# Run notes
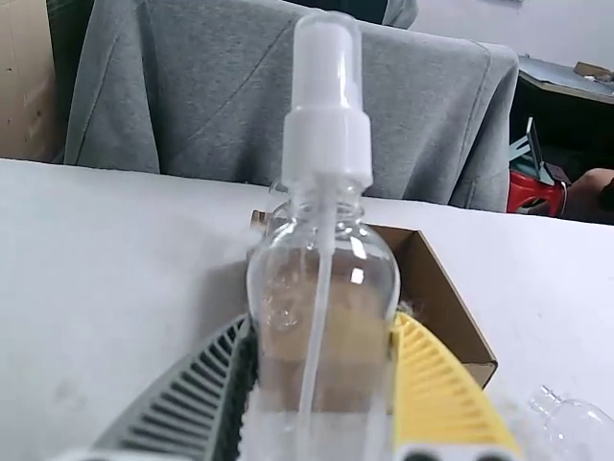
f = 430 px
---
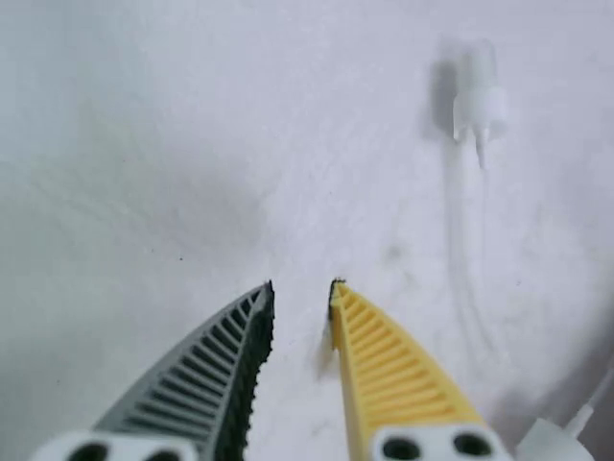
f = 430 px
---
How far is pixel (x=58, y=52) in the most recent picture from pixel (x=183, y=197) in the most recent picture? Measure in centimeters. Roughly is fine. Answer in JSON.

{"result_cm": 9}

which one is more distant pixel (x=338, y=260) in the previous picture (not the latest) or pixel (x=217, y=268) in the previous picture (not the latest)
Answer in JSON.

{"result": "pixel (x=217, y=268) in the previous picture (not the latest)"}

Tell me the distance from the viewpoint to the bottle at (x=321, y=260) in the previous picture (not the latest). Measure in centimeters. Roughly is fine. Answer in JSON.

{"result_cm": 10}

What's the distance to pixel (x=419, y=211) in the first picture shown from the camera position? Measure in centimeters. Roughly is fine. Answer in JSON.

{"result_cm": 54}

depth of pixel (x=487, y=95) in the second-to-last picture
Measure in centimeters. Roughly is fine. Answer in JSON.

{"result_cm": 49}

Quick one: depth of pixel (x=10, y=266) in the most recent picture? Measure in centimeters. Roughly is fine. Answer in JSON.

{"result_cm": 18}

